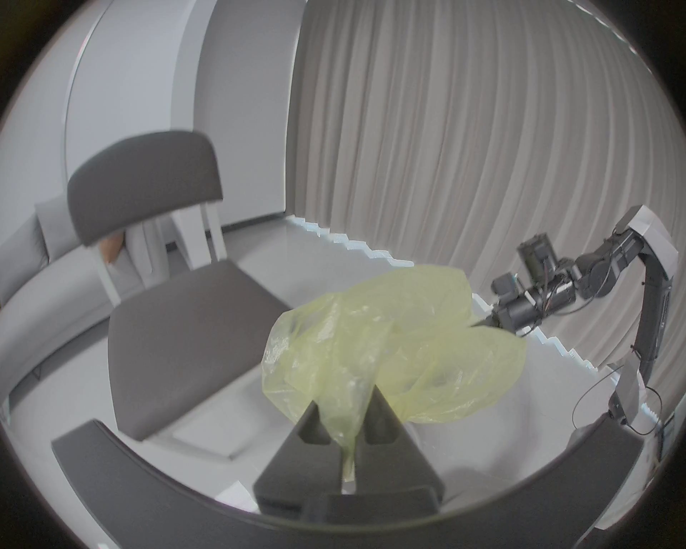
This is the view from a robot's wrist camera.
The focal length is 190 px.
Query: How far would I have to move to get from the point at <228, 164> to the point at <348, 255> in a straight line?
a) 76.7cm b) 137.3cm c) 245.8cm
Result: b) 137.3cm
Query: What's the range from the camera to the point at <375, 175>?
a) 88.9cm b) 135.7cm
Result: b) 135.7cm
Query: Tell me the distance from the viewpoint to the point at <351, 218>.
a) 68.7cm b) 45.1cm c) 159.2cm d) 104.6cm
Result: c) 159.2cm
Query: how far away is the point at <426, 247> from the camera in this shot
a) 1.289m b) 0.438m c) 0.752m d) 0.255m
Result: a) 1.289m
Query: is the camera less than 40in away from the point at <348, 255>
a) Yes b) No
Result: b) No
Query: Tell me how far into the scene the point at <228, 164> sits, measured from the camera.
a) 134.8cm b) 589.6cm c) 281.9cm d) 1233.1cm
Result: a) 134.8cm
